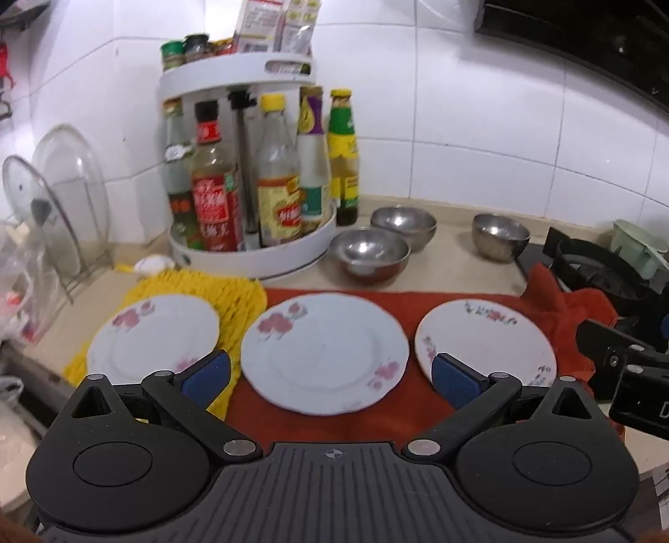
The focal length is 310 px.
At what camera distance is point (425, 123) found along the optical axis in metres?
0.540

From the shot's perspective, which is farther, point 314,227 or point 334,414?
point 314,227

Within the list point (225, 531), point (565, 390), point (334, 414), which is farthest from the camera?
point (334, 414)

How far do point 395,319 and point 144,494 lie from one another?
1.156ft

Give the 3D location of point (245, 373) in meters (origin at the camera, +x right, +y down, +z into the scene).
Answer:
(-0.085, 0.090, 0.285)

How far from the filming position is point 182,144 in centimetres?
37.3

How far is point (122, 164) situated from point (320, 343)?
431mm

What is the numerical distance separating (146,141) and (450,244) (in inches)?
23.01

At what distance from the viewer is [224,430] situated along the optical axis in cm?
6.5

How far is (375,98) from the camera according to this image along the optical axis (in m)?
0.533

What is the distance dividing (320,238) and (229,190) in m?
0.158

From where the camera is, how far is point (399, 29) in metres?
0.441

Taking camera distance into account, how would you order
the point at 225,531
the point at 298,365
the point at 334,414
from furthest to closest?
1. the point at 298,365
2. the point at 334,414
3. the point at 225,531

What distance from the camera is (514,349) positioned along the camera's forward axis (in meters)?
0.313

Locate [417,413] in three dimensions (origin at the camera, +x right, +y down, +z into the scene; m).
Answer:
(0.076, 0.121, 0.258)

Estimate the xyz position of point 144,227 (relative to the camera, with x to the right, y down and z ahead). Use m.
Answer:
(-0.332, -0.096, 0.473)

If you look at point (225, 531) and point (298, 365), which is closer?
point (225, 531)

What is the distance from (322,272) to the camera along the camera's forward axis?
0.473m

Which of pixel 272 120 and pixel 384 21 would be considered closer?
pixel 272 120

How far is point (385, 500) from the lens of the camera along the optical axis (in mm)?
44

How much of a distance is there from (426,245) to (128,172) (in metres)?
0.538

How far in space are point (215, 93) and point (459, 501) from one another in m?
0.470

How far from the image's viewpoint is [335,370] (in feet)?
1.000
